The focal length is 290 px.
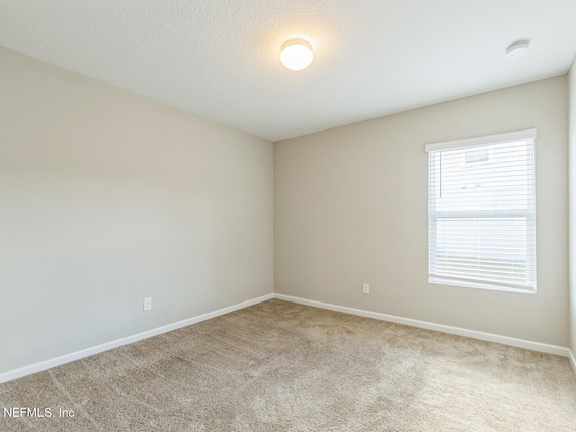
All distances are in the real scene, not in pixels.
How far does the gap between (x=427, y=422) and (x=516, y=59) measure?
2756 mm

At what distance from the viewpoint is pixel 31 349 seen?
88.5 inches

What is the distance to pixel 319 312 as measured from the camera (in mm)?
3899

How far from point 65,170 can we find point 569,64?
4.32 metres

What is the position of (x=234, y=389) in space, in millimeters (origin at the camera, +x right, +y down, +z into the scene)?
(-387, 1247, 2076)

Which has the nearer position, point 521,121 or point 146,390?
point 146,390

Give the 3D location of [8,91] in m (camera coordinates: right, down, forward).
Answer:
(-2.13, -0.95, 2.18)

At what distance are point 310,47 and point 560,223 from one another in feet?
8.64

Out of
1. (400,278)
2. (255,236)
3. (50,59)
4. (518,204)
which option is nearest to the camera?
(50,59)

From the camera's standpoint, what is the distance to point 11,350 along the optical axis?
216cm

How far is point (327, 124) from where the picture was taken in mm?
3882

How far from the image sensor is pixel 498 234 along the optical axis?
9.34ft

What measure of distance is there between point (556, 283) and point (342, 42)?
2769 millimetres

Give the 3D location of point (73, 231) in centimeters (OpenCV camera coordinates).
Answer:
(-186, 13, 249)

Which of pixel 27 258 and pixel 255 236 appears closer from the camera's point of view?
pixel 27 258

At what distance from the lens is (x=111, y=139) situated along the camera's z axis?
2.76 meters

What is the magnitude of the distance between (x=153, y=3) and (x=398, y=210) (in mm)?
2988

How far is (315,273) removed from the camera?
418 cm

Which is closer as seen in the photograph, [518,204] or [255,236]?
[518,204]

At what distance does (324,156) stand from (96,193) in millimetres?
2779

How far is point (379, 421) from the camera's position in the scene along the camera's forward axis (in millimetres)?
1736

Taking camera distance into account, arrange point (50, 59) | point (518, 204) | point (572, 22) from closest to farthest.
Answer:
point (572, 22) → point (50, 59) → point (518, 204)

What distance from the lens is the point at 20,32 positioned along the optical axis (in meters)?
2.00
